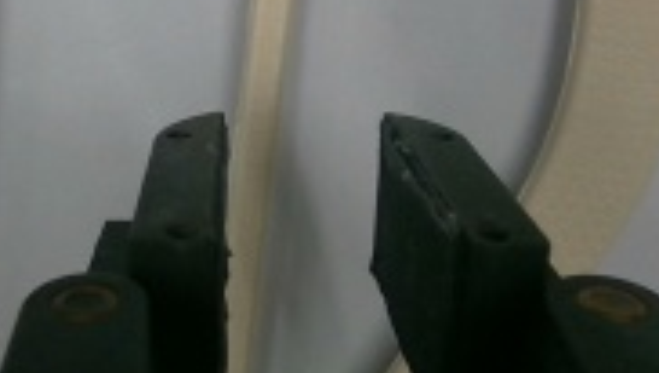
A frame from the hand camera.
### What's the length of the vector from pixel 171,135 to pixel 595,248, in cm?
7.6 cm

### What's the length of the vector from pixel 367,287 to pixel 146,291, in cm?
6.6 cm

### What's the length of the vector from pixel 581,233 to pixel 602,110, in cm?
2.0 cm

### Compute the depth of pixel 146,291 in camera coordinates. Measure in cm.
7.2 cm

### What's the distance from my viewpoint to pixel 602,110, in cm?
13.2 cm

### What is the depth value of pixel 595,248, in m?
0.136 m

